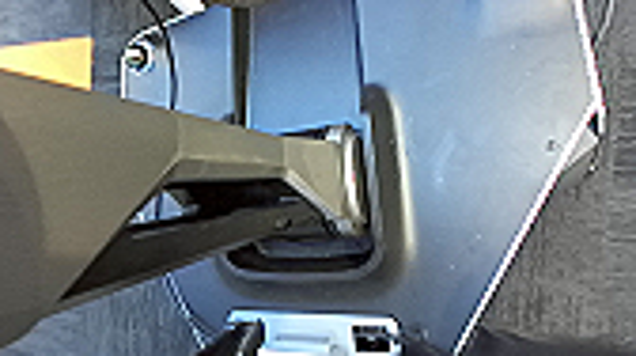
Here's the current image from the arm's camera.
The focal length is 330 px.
The surface at (x=104, y=58) lies at roughly thirty-seven inches from the camera.
The surface at (x=618, y=47) lies at roughly twenty-one inches from the camera.
The surface at (x=81, y=327) lies at roughly forty inches from the camera.
